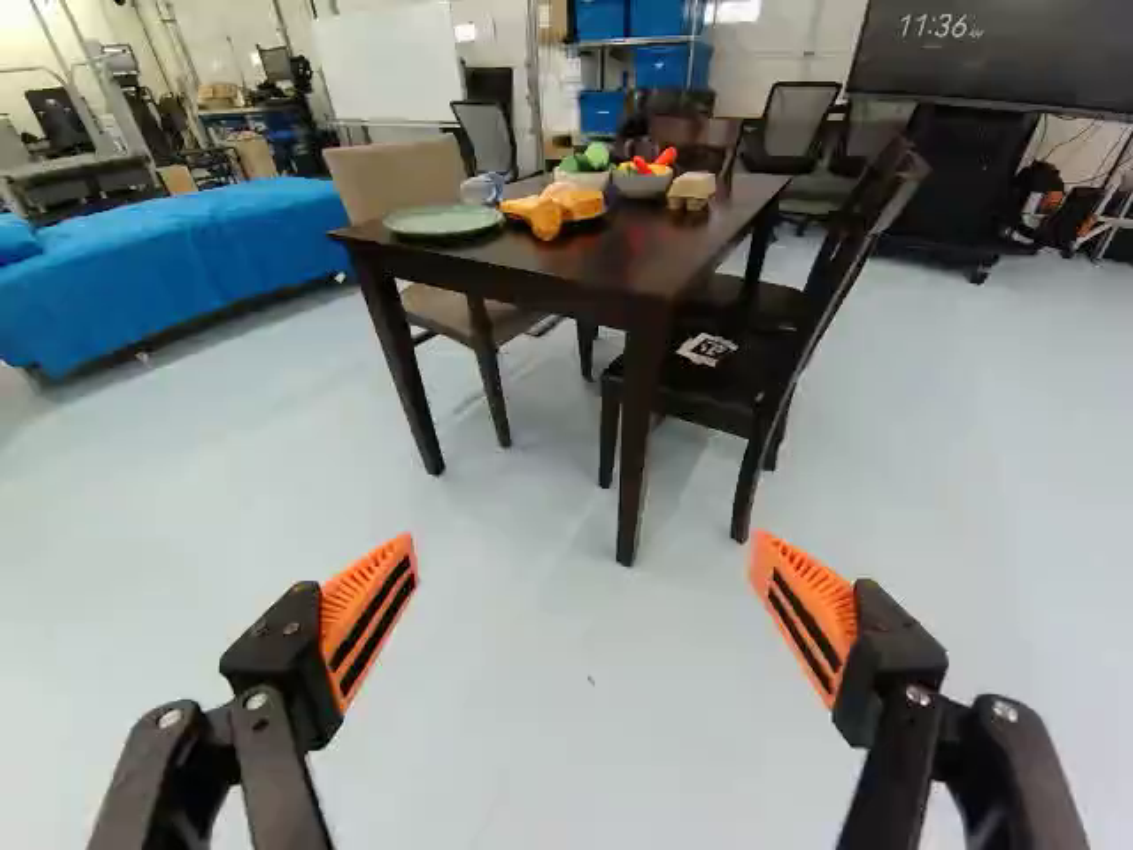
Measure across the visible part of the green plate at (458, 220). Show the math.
Actual size ≈ 24.7 cm
Opposite edges: (386, 225), (503, 218)
Size in the image = √((503 - 386)² + (225 - 218)²) = 117 px
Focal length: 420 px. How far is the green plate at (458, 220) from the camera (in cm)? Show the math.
Distance from the camera = focal length · actual size / size in the image = 420 · 24.7 / 117 = 88.7 cm
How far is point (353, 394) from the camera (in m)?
1.71
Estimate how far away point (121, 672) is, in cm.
90.8
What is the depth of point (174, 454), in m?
1.45
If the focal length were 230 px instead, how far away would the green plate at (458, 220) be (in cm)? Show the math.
Distance from the camera = focal length · actual size / size in the image = 230 · 24.7 / 117 = 48.6 cm
